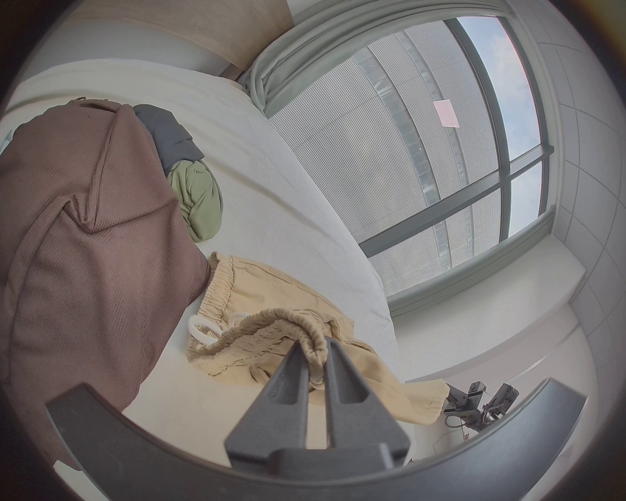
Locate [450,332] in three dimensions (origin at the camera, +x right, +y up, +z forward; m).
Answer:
(1.528, -0.898, 1.438)

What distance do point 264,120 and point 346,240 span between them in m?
0.86

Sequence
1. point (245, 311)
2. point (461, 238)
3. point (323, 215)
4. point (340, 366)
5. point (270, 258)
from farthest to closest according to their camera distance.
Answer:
point (461, 238) > point (323, 215) > point (270, 258) > point (245, 311) > point (340, 366)

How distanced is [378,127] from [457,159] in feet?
2.51

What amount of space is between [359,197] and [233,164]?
3.649 feet

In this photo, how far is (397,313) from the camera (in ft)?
6.13

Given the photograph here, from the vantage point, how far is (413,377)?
140.5 centimetres

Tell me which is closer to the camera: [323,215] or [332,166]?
[323,215]

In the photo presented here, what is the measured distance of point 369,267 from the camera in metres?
1.35

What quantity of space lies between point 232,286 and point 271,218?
0.24 metres

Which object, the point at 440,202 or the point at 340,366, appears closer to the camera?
the point at 340,366

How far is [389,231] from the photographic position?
4.730 ft

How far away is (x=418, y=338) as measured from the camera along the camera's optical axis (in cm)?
161.8

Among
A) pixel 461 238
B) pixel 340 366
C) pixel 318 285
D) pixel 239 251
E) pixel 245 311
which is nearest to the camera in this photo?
pixel 340 366

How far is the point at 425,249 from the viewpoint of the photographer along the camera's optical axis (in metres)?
1.46

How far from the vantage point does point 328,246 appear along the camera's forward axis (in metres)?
0.69

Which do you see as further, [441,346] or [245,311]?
[441,346]

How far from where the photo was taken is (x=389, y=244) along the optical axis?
1.40 meters

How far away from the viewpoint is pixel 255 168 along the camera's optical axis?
44.8 centimetres

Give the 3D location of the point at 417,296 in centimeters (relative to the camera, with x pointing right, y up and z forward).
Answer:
(117.1, -50.8, 167.9)

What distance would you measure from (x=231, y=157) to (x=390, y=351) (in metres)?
1.12

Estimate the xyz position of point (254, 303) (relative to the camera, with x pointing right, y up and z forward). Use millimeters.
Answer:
(-83, -74, 229)

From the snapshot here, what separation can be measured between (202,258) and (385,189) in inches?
53.75
